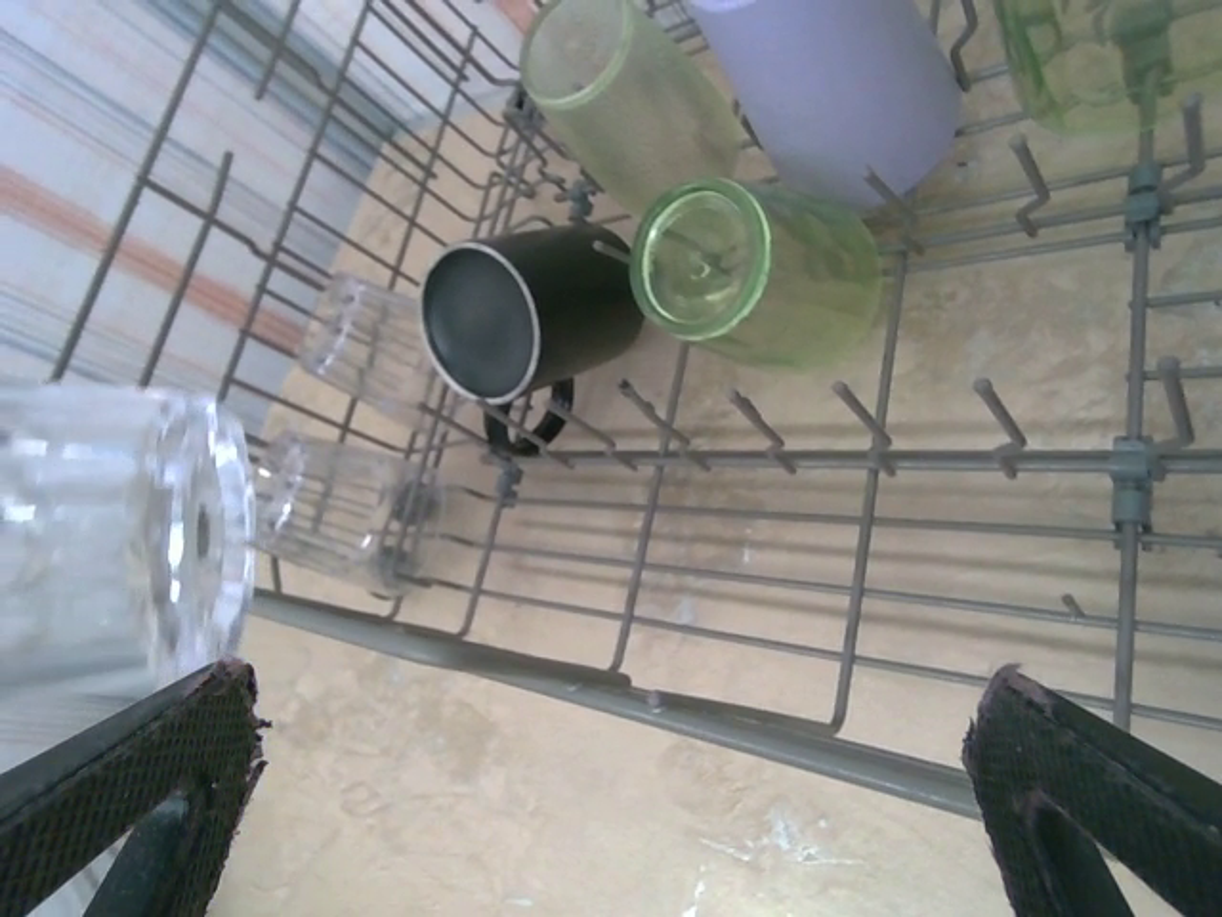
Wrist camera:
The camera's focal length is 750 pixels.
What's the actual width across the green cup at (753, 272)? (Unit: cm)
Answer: 6.8 centimetres.
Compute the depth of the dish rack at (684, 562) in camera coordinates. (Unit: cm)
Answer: 38.7 centimetres.
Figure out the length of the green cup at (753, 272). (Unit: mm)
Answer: 110 millimetres.
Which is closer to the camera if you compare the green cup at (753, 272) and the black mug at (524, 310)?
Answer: The green cup.
